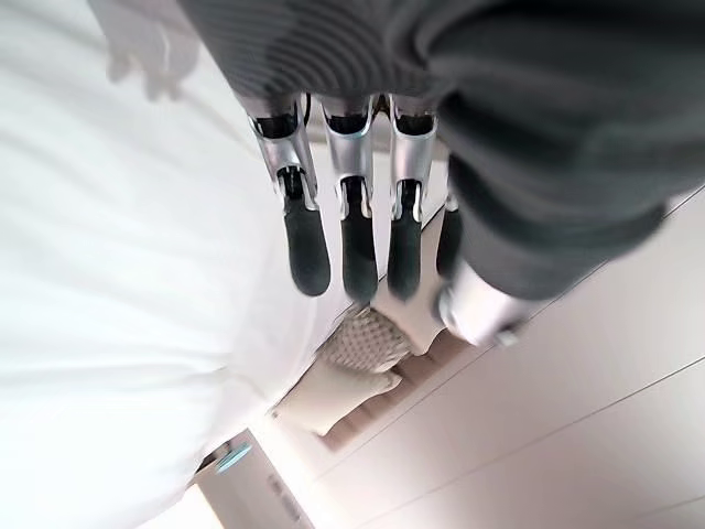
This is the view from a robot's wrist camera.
How far is the spot at (342, 88) from me, looking through this camera?
1) 9.2 cm
2) 4.5 cm
1)

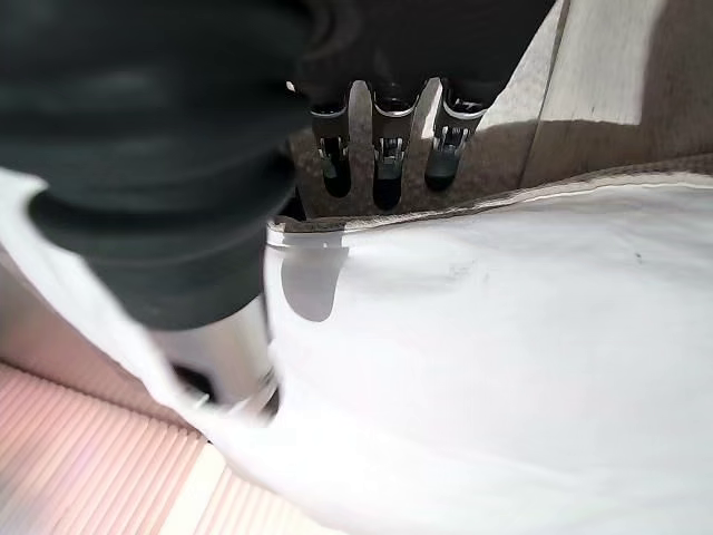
How far is the spot at (101, 85) from me, looking through this camera?
1) 9.8 cm
2) 16.3 cm
3) 3.6 cm
4) 5.9 cm
1)

